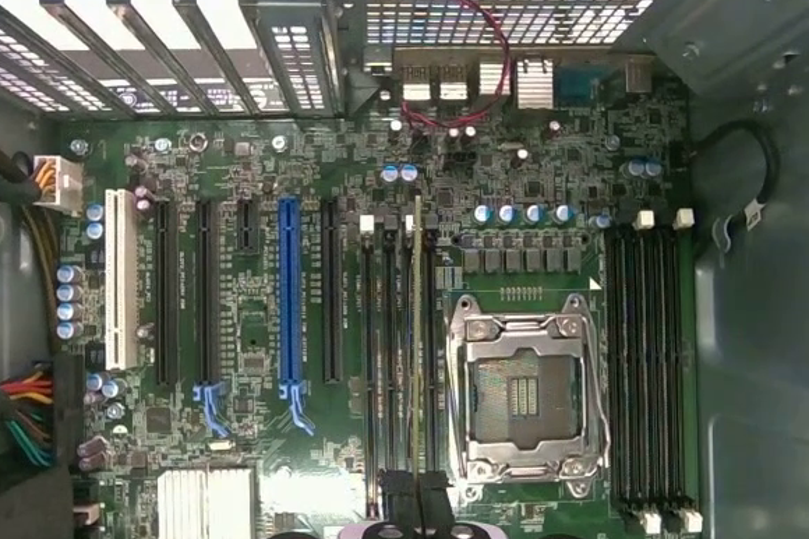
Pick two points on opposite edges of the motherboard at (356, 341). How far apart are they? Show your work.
Real size ≈ 31.6 cm
Opposite edges: (73, 351), (692, 330)
Size in pixels = √((692 - 73)² + (351 - 330)²) = 619 px
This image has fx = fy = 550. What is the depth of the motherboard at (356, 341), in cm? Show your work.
Depth = focal length · real size / size in pixels = 550 · 31.6 / 619 = 28.1 cm
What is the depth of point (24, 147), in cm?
26.0
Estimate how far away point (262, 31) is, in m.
0.188
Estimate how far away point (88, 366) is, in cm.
27.1
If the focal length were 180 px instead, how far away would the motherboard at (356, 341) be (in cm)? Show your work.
Depth = focal length · real size / size in pixels = 180 · 31.6 / 619 = 9.2 cm
